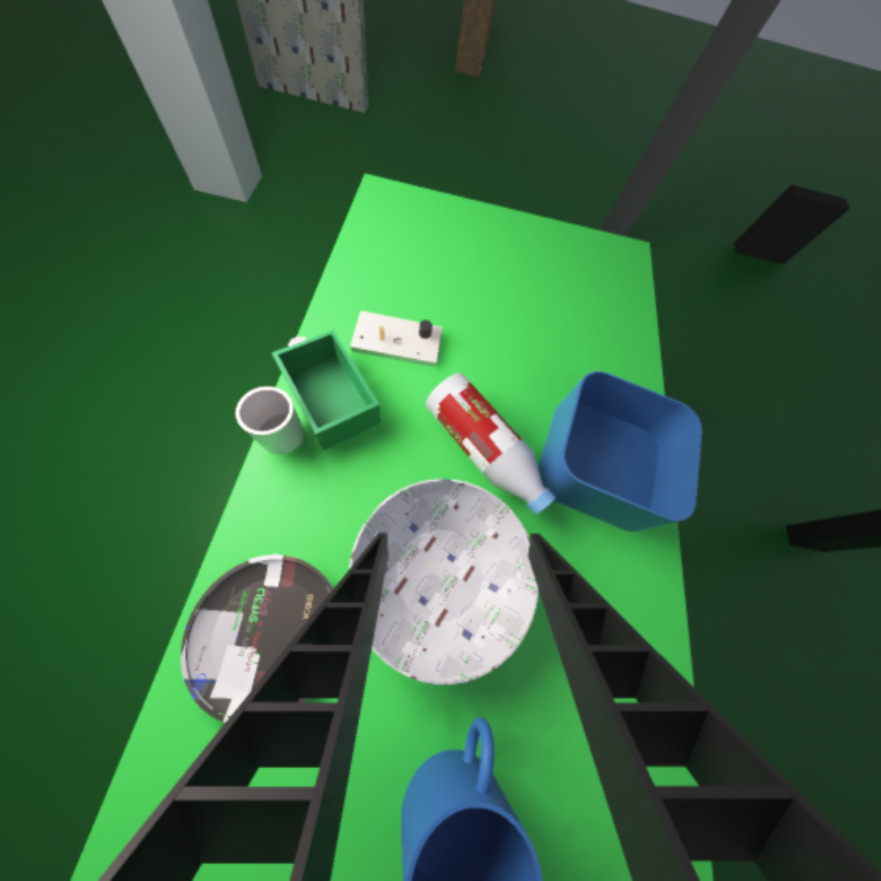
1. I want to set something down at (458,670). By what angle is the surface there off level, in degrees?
Approximately 58 degrees.
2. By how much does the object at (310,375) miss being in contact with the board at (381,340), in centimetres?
Approximately 1.6 cm.
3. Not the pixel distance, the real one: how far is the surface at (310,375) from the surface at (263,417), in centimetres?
Approximately 7.8 cm.
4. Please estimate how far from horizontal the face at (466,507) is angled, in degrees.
Approximately 48 degrees.
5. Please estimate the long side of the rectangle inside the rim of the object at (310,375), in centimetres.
Approximately 10.4 cm.
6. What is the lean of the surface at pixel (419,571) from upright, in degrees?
Approximately 90 degrees.
